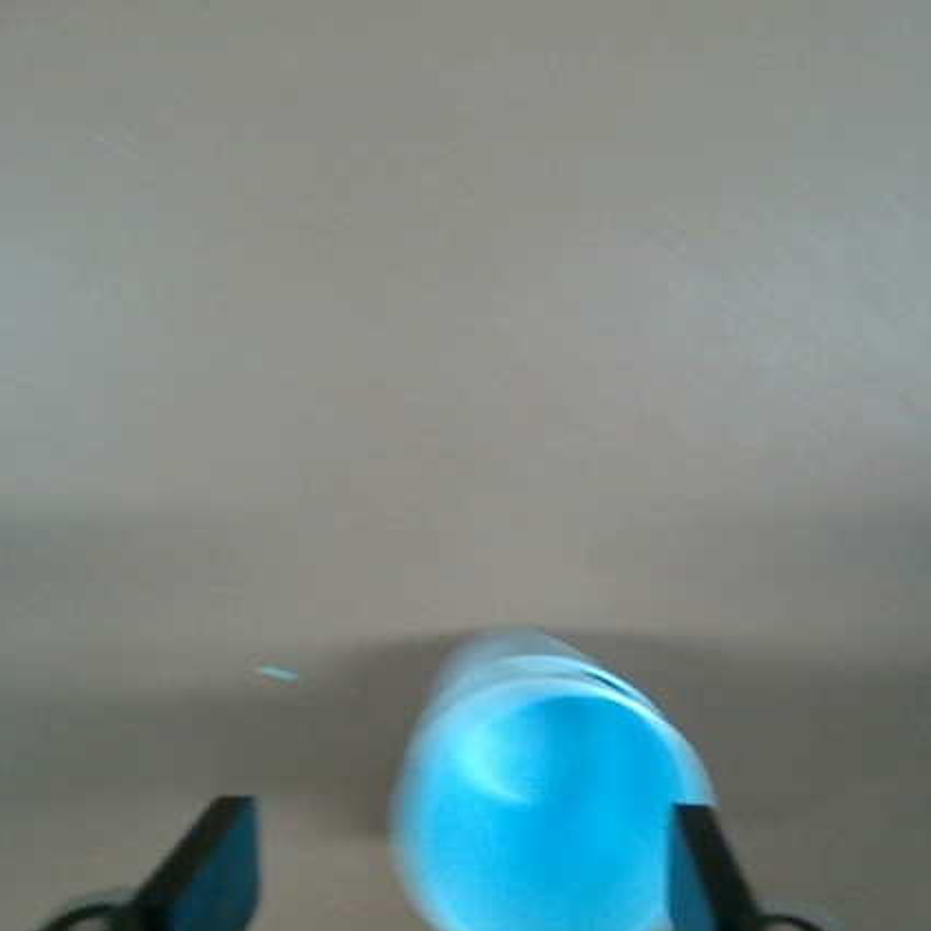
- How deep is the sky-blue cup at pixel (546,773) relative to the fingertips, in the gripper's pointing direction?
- I'd say 5.8 inches.
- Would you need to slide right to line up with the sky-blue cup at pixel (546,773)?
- Yes
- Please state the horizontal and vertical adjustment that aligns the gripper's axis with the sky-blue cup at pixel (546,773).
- Shift 0.8 inches right and 1.5 inches down.
